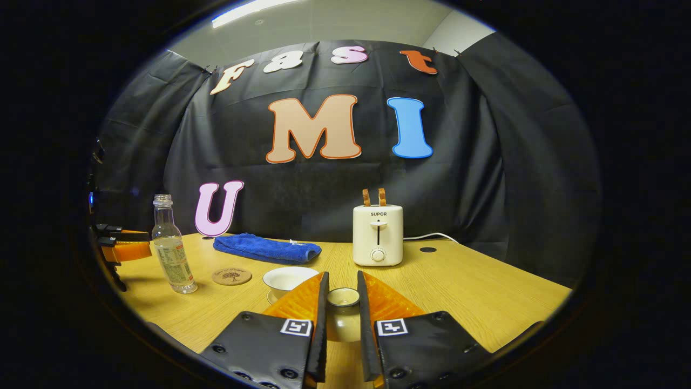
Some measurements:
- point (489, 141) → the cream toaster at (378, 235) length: 680 mm
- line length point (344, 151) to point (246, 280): 612 mm
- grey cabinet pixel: Not in this picture
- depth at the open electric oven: Not visible
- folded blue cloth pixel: (264, 248)
